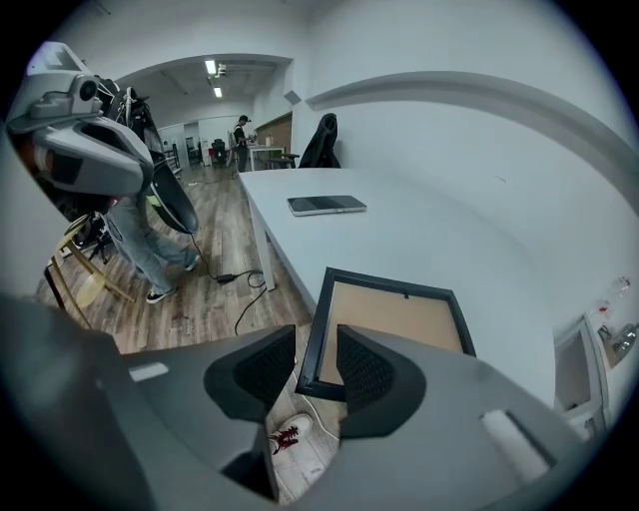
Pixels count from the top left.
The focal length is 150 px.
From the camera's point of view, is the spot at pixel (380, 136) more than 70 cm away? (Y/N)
Y.
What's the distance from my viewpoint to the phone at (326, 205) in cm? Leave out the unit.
31.9
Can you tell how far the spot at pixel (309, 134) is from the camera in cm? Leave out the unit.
195.7
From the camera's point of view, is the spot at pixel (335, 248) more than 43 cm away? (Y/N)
N.
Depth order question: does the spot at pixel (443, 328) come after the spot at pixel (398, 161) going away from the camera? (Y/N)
N.
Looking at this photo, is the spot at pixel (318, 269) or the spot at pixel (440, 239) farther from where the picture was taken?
spot at pixel (440, 239)
